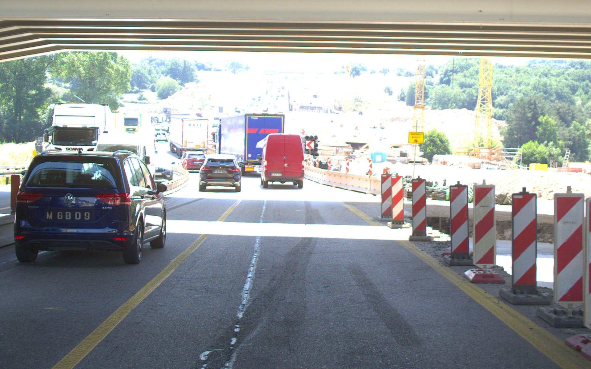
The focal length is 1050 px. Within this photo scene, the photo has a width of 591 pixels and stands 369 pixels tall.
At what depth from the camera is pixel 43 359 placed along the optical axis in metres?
8.06

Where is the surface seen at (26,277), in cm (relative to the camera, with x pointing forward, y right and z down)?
(1371, -348, 125)

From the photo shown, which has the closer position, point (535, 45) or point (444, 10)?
point (444, 10)

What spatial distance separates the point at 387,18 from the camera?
99.2ft

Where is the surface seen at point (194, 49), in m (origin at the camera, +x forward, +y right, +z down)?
(41.45, -3.89, -5.14)

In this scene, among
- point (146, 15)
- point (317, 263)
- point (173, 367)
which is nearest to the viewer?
point (173, 367)

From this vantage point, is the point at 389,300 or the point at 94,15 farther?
the point at 94,15

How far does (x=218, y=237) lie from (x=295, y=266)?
5.41 meters

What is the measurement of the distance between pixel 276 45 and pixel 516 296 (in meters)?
27.9

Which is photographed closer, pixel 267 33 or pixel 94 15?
pixel 94 15

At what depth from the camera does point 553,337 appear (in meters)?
9.55

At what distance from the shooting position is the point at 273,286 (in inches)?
517

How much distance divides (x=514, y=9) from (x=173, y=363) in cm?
2325

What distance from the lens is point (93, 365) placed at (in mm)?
7918

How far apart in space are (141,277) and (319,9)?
59.7ft

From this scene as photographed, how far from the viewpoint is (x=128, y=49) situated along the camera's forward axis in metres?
42.2

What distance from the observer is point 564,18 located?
29.1 m

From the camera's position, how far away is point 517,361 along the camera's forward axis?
329 inches

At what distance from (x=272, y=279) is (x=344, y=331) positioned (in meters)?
4.19

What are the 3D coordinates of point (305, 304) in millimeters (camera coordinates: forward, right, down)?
(11487, 128, 1345)

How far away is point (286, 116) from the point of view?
66.7 metres

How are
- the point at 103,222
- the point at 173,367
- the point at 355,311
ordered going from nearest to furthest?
the point at 173,367, the point at 355,311, the point at 103,222

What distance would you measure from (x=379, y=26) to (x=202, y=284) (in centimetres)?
2040
